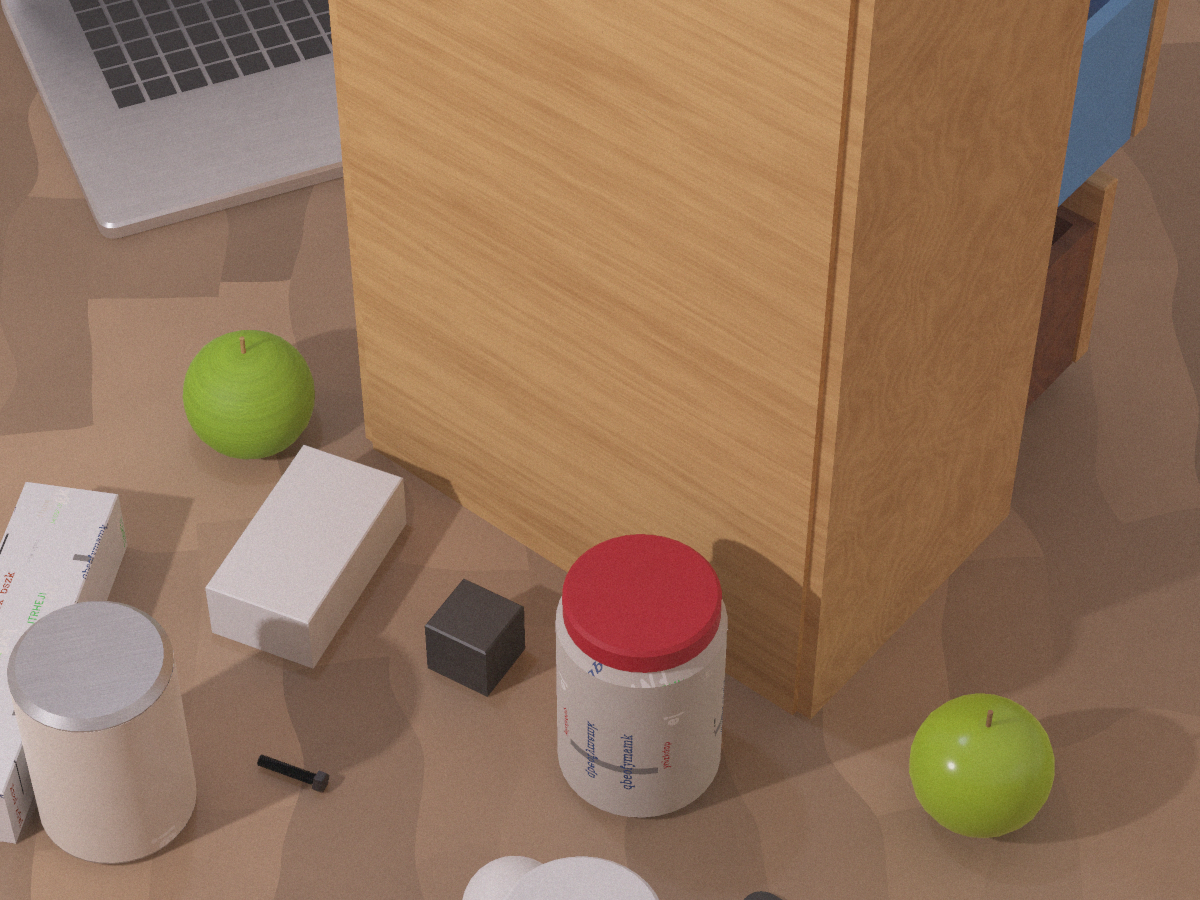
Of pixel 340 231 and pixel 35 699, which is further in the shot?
pixel 340 231

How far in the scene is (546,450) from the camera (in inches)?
56.27

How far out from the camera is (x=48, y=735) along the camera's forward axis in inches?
50.91

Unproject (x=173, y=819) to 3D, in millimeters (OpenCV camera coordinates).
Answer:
(-198, 171, 1360)

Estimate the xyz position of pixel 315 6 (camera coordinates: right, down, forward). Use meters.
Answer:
(-0.171, -0.267, 1.767)

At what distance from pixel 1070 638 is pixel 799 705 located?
144 millimetres

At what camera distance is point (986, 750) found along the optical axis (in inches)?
52.59

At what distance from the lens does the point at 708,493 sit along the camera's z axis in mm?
1358

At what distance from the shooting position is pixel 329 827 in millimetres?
1380

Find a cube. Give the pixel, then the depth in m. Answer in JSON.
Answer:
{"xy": [475, 637], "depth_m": 1.412}

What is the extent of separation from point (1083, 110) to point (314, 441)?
0.44 m

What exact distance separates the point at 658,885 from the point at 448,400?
269 mm

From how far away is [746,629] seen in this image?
1406 mm

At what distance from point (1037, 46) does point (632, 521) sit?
31.8 cm

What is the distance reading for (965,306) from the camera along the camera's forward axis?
132.1 centimetres

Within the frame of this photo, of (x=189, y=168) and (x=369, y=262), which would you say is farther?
(x=189, y=168)

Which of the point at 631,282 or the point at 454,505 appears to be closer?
the point at 631,282

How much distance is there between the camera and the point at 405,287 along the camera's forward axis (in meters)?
1.43

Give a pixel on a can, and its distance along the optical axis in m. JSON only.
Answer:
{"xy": [103, 731], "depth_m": 1.288}
